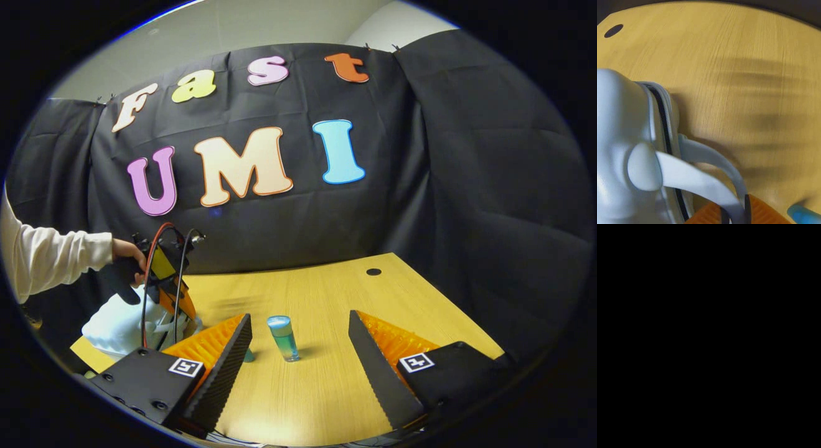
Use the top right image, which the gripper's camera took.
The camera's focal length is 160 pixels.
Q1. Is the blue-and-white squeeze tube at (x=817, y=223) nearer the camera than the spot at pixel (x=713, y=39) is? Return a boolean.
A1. true

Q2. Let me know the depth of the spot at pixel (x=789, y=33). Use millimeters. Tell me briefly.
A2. About 277 millimetres from the camera.

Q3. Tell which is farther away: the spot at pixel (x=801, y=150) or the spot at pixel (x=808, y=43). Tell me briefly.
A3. That would be the spot at pixel (x=808, y=43).

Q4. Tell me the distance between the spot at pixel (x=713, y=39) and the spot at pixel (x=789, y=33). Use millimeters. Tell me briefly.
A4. 177 millimetres or so.

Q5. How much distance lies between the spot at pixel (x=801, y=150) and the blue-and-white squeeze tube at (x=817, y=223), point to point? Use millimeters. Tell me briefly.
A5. It comes to 145 millimetres.

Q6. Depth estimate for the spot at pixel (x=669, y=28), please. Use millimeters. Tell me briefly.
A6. It's roughly 282 millimetres from the lens.

